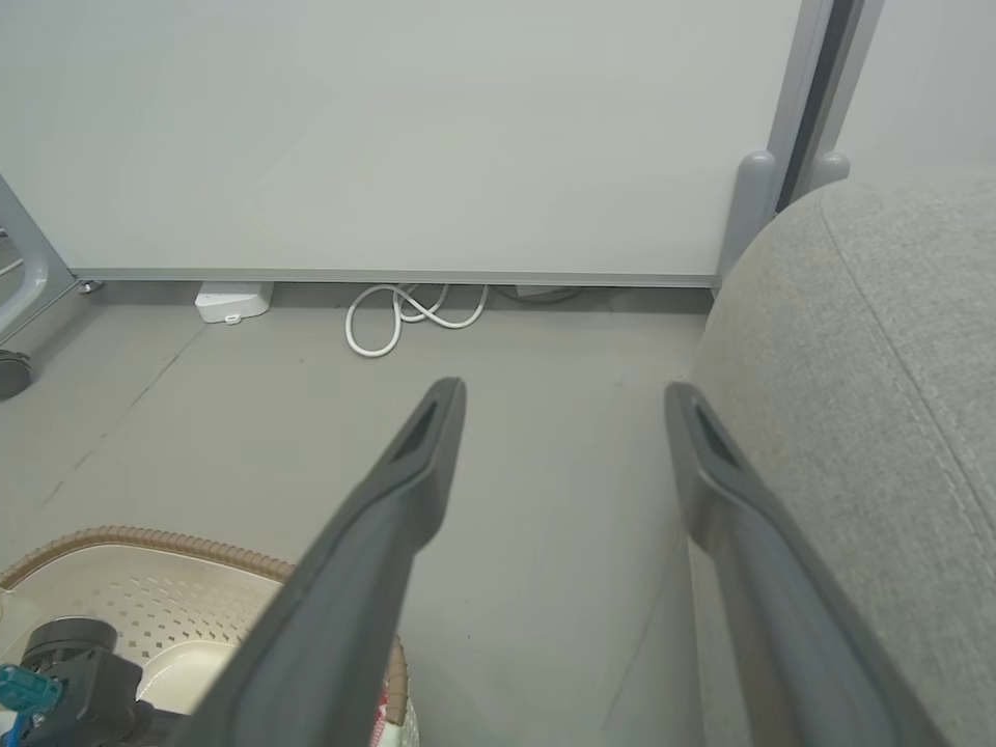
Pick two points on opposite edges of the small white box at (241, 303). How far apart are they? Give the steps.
Physical size ≈ 10.0 cm
Endpoints: (195, 303), (270, 303)
Size in pixels = 270 - 195 = 75 px
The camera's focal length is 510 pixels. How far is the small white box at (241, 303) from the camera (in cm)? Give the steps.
Depth = focal length · physical size / size in pixels = 510 · 10.0 / 75 = 68.0 cm
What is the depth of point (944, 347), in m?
0.170
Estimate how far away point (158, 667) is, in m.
0.387
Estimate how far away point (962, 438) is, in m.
0.147
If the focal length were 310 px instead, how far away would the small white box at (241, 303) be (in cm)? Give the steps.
Depth = focal length · physical size / size in pixels = 310 · 10.0 / 75 = 41.3 cm
